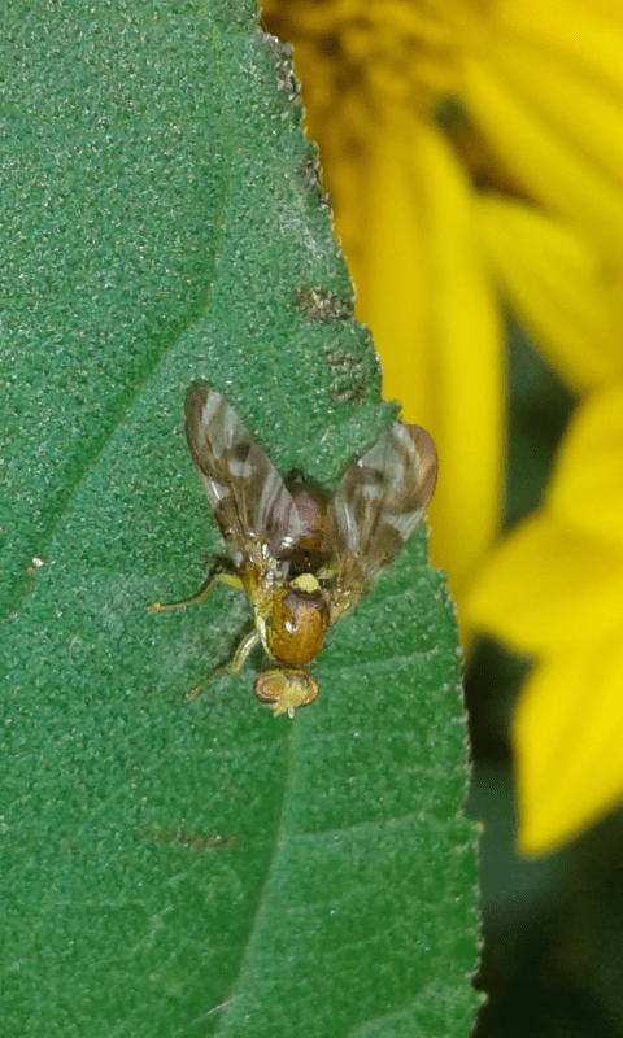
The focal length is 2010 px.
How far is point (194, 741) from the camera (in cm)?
4.6
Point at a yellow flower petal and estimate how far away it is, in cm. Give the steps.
Position in the image: (438, 330)
Edge pixels: (403, 127), (461, 591)
Apparent size = √((461 − 403)² + (591 − 127)²) = 468 px
Actual size ≈ 1.6 cm
Depth = focal length × actual size ÷ apparent size = 2010 × 1.6 ÷ 468 = 6.9 cm
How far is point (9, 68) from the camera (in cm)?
4.3
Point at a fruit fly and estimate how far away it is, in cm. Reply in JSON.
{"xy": [300, 536], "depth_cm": 5.3}
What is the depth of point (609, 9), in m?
0.064
